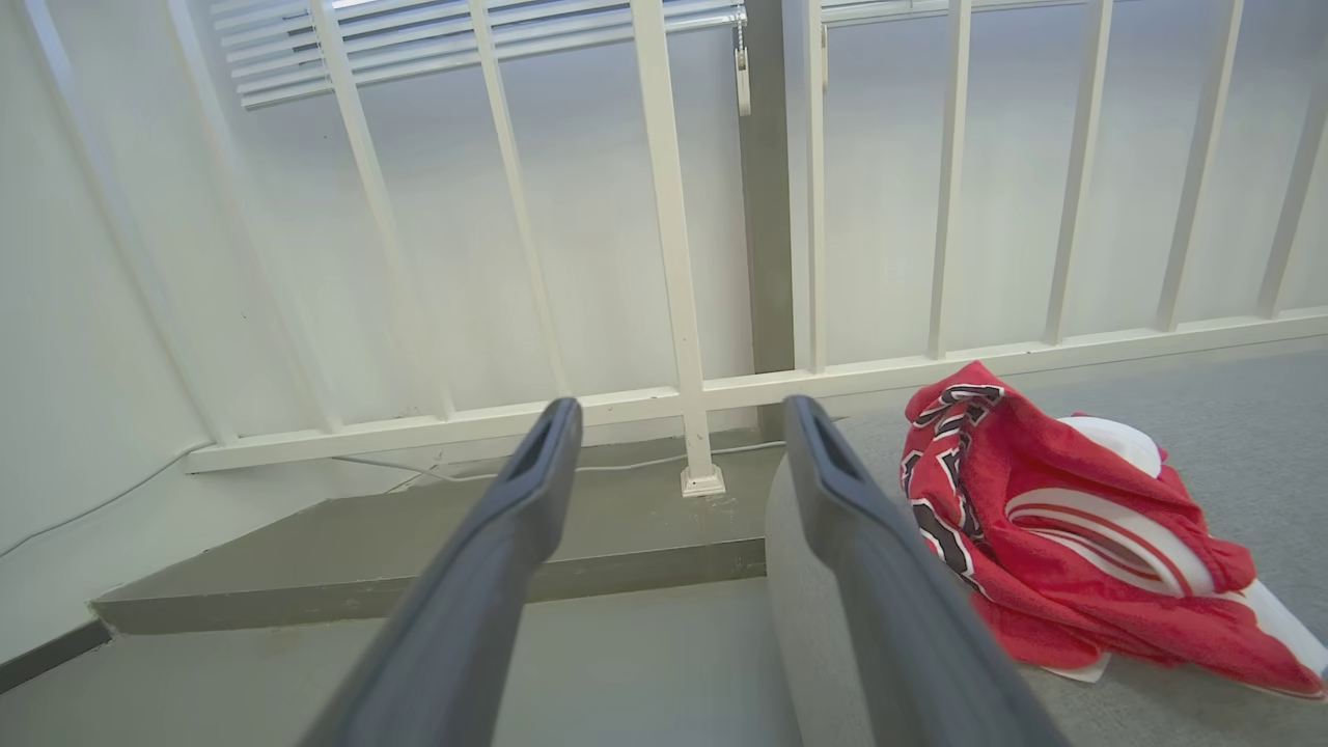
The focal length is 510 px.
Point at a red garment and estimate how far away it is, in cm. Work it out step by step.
Position in the image: (1067, 532)
Opposite edges: (1052, 667), (1154, 479)
Size in the image = sqrt((1154 - 1052)**2 + (667 - 479)**2) = 214 px
Actual size ~ 10.3 cm
Distance from the camera = focal length * actual size / size in the image = 510 * 10.3 / 214 = 24.5 cm
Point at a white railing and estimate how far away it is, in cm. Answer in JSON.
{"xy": [449, 426], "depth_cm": 81.5}
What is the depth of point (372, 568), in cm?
78.9
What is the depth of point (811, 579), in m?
0.386
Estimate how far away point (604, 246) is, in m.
0.973
